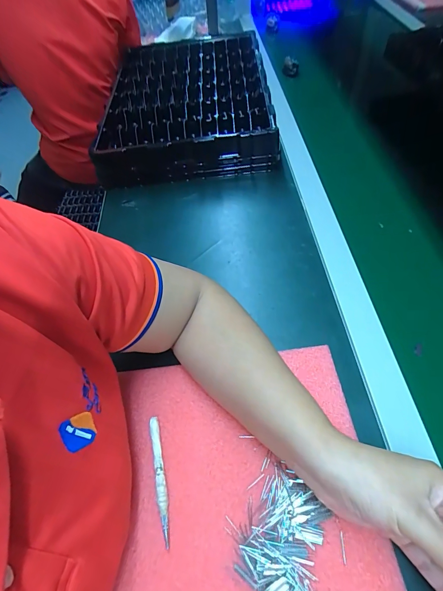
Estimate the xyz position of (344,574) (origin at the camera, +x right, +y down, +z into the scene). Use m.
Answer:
(0.099, 0.224, 0.258)

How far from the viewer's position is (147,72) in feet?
2.49

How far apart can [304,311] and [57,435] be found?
1.024 ft

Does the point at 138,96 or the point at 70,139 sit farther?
the point at 70,139

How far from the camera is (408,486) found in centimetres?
22.7

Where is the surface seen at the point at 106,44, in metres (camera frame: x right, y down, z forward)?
(-0.281, -0.613, 0.788)

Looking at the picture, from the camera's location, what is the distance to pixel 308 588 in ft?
0.84

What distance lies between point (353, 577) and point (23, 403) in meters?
0.28

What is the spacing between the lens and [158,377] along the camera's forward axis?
0.38 m

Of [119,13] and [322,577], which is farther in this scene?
[119,13]

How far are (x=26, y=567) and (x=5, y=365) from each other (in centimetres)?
11.9

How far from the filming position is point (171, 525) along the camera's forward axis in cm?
29.1

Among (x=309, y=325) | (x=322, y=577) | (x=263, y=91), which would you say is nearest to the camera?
(x=322, y=577)

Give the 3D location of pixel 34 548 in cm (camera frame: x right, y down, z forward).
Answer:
(-11.4, 15.3, 19.6)

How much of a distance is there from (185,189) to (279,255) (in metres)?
0.23

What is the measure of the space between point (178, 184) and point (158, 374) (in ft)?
1.21

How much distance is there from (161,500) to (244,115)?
620 mm

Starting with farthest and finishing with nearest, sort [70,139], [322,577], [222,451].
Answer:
[70,139] → [222,451] → [322,577]

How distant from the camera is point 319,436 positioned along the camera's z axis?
26.0 cm

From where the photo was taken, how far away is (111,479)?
251 mm

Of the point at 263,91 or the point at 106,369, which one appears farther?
the point at 263,91

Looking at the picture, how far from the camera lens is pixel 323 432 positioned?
0.863 feet

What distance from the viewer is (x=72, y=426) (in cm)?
22.8
